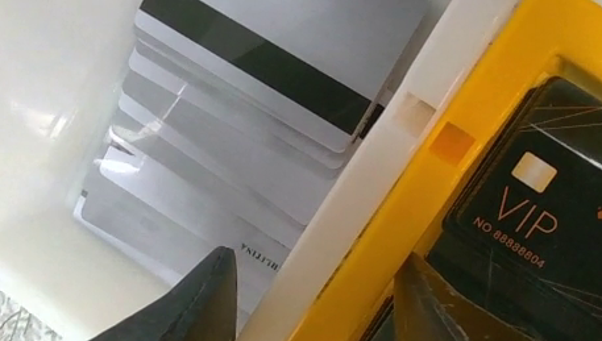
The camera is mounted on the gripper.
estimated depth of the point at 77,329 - 19.4 cm
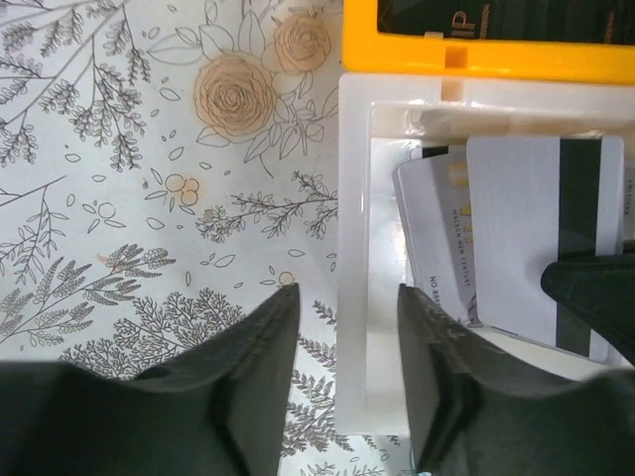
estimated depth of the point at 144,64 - 21.0 cm
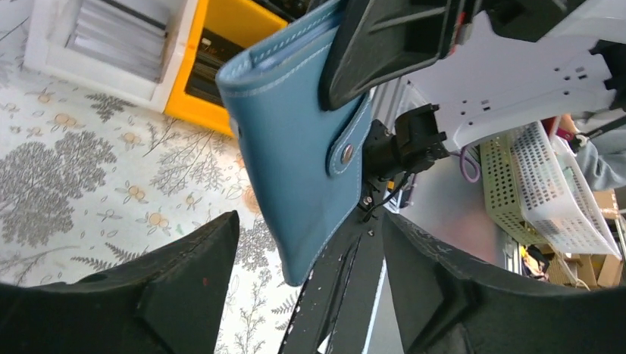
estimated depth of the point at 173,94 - 35.2 cm
